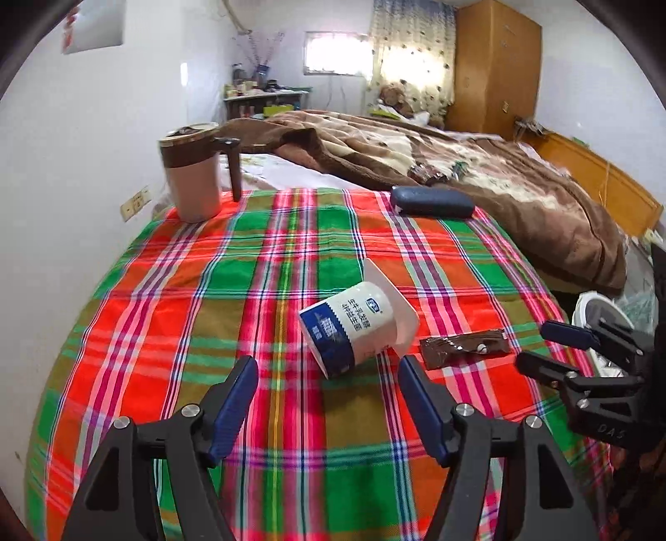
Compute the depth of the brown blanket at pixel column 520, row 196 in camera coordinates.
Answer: 707 mm
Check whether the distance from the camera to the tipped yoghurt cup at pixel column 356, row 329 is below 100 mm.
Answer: No
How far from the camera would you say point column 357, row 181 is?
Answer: 576 mm
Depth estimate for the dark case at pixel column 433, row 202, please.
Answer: 346 mm
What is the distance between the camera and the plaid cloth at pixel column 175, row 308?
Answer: 208 mm
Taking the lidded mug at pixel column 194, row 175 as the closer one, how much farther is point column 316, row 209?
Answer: 67 mm
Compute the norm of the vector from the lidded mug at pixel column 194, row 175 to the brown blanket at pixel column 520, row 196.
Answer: 1004 mm
